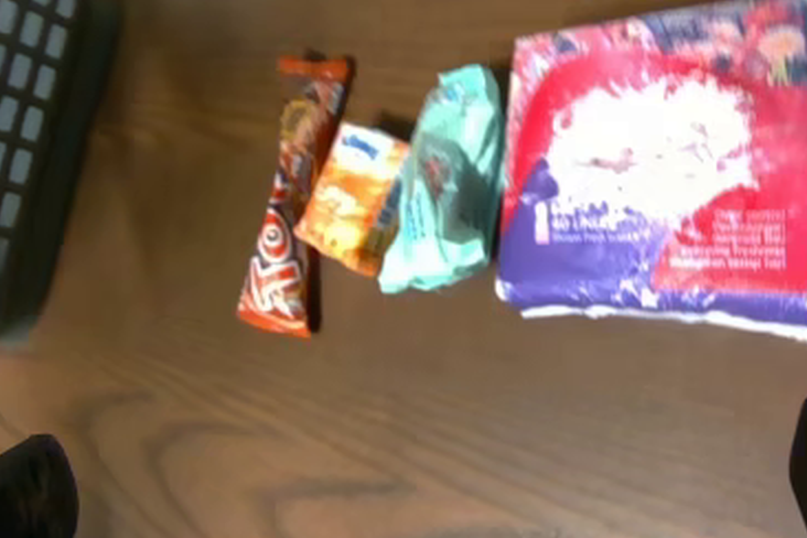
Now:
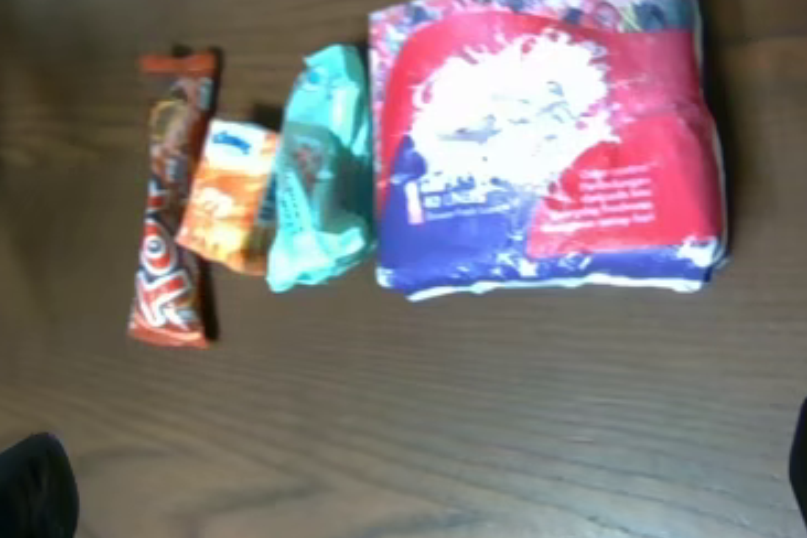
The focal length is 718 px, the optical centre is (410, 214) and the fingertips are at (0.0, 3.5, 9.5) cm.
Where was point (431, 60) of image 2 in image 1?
[573, 89]
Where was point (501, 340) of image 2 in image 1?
[607, 367]
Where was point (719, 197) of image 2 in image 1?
out of view
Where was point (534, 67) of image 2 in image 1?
[678, 107]
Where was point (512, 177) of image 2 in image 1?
[646, 209]
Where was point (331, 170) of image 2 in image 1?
[456, 183]
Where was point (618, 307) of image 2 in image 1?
[732, 350]
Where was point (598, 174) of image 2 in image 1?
[733, 216]
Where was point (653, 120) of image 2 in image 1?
[794, 170]
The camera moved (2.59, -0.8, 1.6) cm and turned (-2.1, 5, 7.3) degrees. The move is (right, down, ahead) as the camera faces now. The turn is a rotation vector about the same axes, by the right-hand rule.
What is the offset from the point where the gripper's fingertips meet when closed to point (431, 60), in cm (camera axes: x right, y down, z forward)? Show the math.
In image 1: (573, 89)
Lens distortion: small
Corrected for the turn = (573, 89) rotated by (2.1, -5, -7.3) degrees = (491, 48)
Disparity in x = 491 - 431 = 60 px
Pixels from centre = 491 - 410 = 81 px
Depth = (focal length * move right - pixels from centre * move ahead) / disparity = (718 * 2.59 - 81 * 1.6) / 60 = (1859.62 - 129.6) / 60 = 1730.02 / 60 = 28.8 cm
Right of the camera = (x - centre x) * depth / focal length = (431 - 410) * 28.8 / 718 = 0.8 cm
Down from the camera = (y - centre y) * depth / focal length = (60 - 214) * 28.8 / 718 = -6.2 cm
From the fingertips = (right, down, depth) - fingertips = (0.8, -6.2, 28.8) - (0.0, 3.5, 9.5) = (0.8, -9.7, 19.3) cm
Between the fingers? no
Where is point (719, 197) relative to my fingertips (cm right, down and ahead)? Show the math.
In image 1: out of view, so can't triangulate
Depth: about 24.1 cm
Right of the camera = (x - centre x) * depth / focal length = (719 - 410) * 24.1 / 718 = 10.4 cm
Down from the camera = (y - centre y) * depth / focal length = (197 - 214) * 24.1 / 718 = -0.6 cm
From the fingertips = (right, down, depth) - fingertips = (10.4, -0.6, 24.1) - (0.0, 3.5, 9.5) = (10.4, -4.1, 14.6) cm
Between the fingers? no
